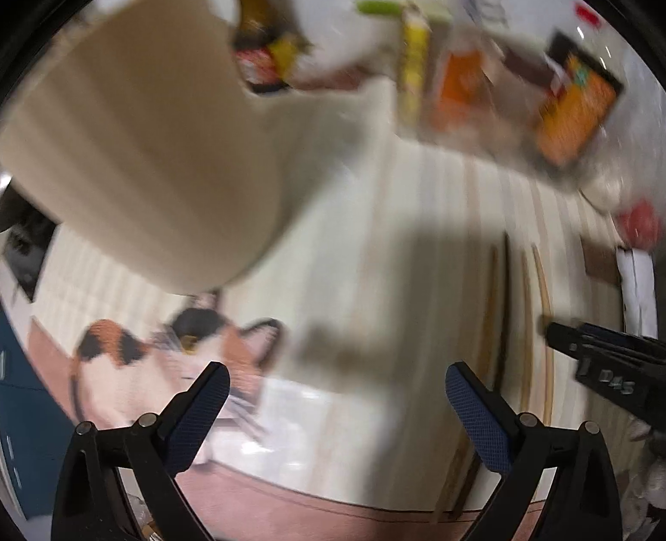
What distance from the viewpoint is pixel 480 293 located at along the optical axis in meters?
0.19

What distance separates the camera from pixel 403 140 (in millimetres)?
245

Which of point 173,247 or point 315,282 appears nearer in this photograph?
point 173,247

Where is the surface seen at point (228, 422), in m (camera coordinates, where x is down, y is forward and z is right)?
(0.116, 0.168, -0.082)

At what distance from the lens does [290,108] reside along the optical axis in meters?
0.28

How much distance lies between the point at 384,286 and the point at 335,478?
15.1cm

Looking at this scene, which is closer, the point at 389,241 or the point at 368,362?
the point at 368,362

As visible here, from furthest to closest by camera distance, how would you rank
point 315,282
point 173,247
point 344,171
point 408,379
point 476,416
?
point 344,171
point 315,282
point 408,379
point 173,247
point 476,416

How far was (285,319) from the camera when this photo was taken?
0.631ft

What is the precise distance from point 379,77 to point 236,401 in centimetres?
41.3

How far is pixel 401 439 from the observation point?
15.6 cm

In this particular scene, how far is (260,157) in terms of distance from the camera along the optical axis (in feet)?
0.52

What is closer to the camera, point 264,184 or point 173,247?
point 173,247

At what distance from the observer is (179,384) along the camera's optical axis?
18.0 cm

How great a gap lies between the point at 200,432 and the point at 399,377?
140mm

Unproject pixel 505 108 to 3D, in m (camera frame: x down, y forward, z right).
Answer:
(-0.161, 0.179, 0.164)

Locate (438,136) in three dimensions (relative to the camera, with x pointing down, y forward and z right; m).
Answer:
(-0.137, 0.228, 0.106)

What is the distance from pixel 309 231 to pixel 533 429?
0.650ft

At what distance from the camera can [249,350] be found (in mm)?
186

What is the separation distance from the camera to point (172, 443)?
0.174ft

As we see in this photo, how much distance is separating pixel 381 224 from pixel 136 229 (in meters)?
0.18

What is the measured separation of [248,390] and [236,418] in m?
0.03

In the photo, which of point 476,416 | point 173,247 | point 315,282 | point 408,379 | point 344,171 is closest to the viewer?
point 476,416
